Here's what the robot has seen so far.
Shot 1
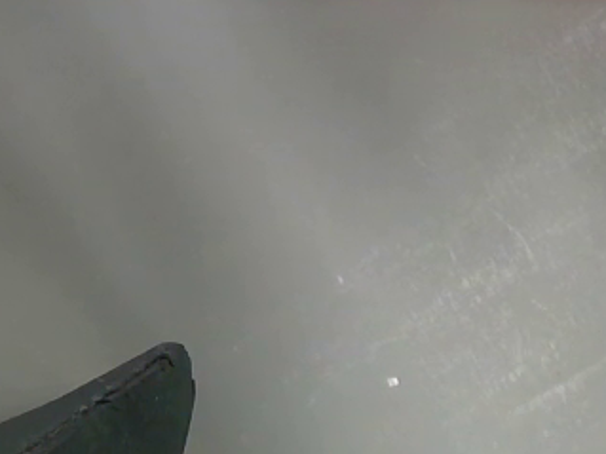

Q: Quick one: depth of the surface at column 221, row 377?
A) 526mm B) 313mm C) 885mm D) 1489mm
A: B
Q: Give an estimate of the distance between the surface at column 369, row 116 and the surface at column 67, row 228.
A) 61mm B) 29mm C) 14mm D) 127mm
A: D
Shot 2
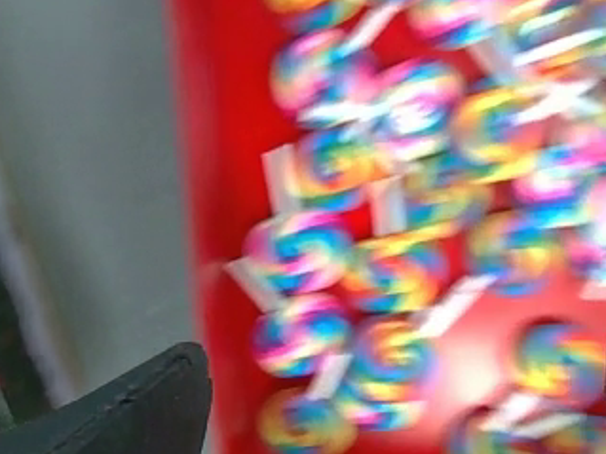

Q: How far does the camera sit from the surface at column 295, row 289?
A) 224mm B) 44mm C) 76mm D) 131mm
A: A
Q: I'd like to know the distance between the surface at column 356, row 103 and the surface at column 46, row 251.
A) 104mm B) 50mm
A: A
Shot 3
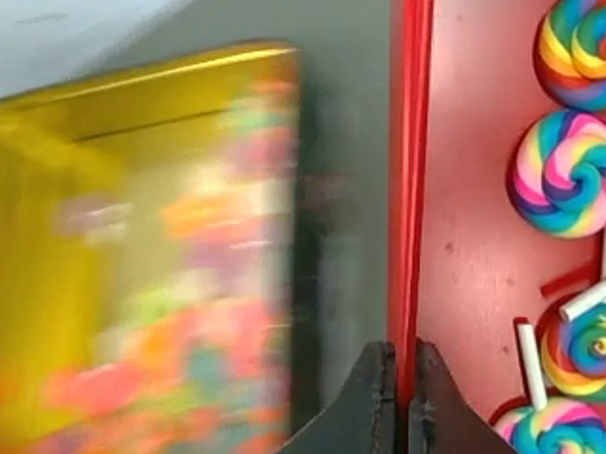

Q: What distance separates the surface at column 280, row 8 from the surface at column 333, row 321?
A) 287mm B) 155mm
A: B
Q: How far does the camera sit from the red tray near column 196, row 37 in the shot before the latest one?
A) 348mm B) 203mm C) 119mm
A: B
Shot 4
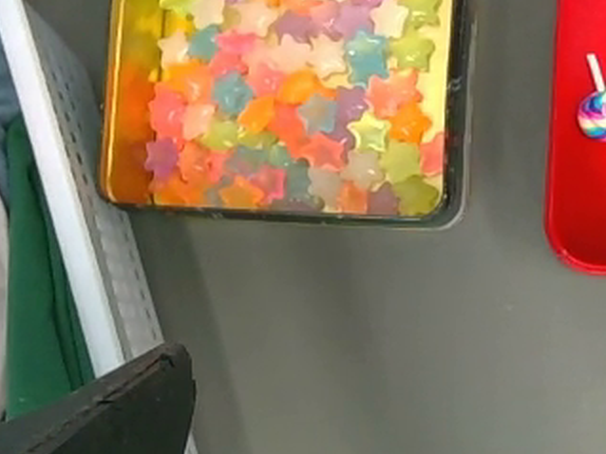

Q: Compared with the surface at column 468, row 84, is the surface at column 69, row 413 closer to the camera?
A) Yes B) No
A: A
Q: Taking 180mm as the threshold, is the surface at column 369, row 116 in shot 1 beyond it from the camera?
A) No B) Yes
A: B
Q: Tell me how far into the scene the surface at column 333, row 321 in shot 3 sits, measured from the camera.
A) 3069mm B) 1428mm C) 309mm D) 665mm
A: C
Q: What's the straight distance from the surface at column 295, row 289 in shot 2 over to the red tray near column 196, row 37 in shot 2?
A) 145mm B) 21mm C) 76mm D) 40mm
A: C
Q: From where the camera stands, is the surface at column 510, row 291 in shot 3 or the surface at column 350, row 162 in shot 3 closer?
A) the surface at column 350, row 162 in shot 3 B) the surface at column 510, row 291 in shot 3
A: B
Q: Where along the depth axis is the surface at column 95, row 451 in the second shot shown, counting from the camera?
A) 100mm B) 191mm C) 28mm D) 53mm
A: A
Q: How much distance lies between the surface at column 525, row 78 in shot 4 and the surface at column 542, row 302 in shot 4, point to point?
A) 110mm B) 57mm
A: A
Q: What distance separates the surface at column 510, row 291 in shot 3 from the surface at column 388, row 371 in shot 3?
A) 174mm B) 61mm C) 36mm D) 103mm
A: B
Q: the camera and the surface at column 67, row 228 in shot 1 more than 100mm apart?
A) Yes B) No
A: A
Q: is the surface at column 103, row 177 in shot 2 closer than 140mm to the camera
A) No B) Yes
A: A
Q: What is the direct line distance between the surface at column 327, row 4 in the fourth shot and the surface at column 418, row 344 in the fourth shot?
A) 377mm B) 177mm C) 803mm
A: B
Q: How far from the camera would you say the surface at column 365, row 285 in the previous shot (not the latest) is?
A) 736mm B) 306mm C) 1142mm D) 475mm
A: B
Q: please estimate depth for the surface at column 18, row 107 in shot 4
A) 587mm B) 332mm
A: B
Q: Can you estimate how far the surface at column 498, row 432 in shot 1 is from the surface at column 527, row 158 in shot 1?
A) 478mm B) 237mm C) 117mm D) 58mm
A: C
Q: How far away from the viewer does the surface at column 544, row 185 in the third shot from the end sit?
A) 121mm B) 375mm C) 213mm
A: C
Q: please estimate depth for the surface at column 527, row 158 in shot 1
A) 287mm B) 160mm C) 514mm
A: A
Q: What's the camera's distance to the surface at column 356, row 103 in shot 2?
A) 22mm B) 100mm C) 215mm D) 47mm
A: C
